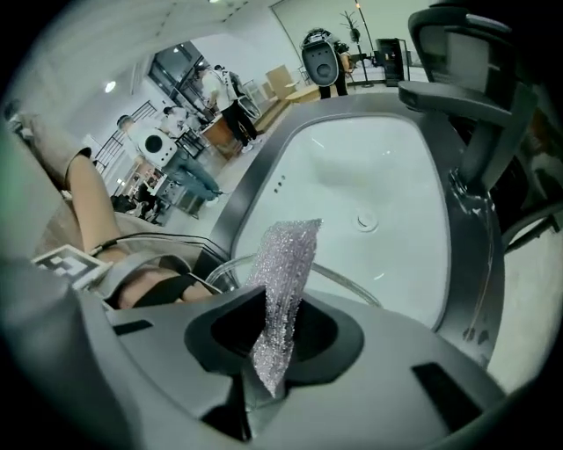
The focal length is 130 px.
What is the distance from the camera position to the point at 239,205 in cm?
27.3

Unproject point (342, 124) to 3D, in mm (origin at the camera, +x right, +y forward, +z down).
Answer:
(161, 280, -255)

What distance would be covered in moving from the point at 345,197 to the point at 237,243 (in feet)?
0.911

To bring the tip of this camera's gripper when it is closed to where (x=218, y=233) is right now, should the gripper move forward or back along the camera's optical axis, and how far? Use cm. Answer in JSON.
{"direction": "forward", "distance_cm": 15.3}

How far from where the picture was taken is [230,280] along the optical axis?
7.32 inches

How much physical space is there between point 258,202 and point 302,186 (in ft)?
0.425

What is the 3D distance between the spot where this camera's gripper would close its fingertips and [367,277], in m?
0.233

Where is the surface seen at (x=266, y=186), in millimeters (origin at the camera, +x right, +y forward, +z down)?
(-29, 275, -76)

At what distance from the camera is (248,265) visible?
7.29 inches

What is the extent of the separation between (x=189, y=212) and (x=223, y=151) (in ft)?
4.273

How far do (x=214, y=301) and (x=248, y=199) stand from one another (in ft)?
0.744

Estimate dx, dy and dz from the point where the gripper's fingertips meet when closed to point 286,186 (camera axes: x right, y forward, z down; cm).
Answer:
(2.0, 19.7, -13.7)

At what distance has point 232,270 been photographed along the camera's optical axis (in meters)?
0.191

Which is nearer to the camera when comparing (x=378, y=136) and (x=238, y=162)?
(x=378, y=136)

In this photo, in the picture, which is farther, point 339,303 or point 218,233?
point 218,233

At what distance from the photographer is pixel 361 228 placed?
27.9cm

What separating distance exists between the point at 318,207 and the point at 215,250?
0.257m

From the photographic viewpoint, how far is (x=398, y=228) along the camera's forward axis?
24.1 centimetres

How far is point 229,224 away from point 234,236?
36mm

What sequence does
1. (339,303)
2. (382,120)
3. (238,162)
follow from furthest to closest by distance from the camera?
(238,162), (382,120), (339,303)

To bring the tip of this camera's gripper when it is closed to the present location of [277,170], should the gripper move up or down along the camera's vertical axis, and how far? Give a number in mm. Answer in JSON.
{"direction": "up", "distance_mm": 172}

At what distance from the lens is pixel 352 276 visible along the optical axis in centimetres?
24.6

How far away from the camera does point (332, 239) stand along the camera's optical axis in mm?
294

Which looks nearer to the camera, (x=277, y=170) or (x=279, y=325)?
(x=279, y=325)

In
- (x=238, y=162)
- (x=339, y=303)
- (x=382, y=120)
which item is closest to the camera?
(x=339, y=303)

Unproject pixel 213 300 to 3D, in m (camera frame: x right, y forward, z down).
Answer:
(-0.038, 0.065, 0.045)

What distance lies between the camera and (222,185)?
2065 millimetres
